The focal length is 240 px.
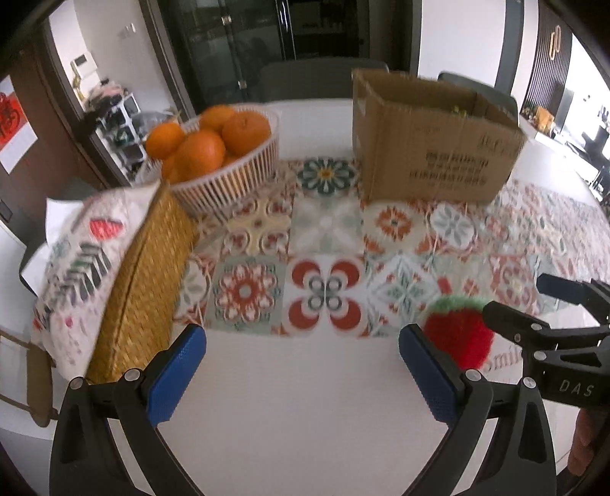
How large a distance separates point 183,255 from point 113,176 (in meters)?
1.793

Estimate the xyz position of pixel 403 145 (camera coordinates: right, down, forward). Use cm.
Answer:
(11.7, -13.2, 22.9)

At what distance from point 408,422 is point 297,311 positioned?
0.172 meters

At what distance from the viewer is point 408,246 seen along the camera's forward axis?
10.91 inches

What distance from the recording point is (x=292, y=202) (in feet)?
1.094

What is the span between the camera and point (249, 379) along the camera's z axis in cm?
21.8

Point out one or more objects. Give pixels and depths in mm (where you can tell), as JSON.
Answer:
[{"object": "white ribbed plastic basket", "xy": [233, 177], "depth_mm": 297}, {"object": "soft printed fabric pouch", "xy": [82, 263]}, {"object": "coarse golden woven case", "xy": [143, 275], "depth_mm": 207}, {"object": "white counter", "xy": [305, 401], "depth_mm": 202}]

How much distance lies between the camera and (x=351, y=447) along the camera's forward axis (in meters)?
0.171

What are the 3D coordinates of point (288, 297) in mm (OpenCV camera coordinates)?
(-16, 43, 261)

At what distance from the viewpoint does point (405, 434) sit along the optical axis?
16.9 centimetres

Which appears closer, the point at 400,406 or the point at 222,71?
the point at 400,406

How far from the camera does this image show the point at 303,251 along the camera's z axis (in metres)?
0.290

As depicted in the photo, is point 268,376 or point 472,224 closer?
point 268,376

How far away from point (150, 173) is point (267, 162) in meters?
0.219

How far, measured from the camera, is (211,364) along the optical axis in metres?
0.228

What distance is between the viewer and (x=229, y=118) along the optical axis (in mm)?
276

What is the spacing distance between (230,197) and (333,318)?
0.223 m

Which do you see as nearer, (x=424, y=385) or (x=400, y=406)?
(x=424, y=385)
